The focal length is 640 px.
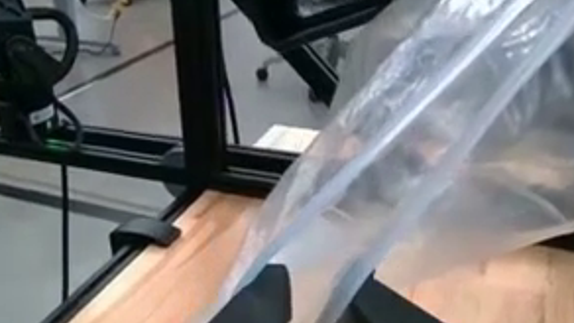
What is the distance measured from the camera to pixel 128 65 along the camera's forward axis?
348.8 cm

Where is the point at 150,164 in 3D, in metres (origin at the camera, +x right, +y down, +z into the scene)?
(-0.146, 0.003, 0.670)

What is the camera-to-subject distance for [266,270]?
0.10m

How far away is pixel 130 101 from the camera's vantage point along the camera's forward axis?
2.96m

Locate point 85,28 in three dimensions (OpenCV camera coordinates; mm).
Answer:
(-1204, -788, 3753)

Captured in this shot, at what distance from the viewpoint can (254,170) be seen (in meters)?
0.67

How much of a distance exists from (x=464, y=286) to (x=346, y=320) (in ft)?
1.41

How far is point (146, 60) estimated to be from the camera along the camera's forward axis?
3572 mm

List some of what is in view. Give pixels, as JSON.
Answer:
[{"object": "bag", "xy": [516, 103]}]

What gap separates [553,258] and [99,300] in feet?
1.21

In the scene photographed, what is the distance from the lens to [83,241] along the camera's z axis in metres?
1.85

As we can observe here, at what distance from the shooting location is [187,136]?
0.63 m

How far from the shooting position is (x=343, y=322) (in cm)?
9.6
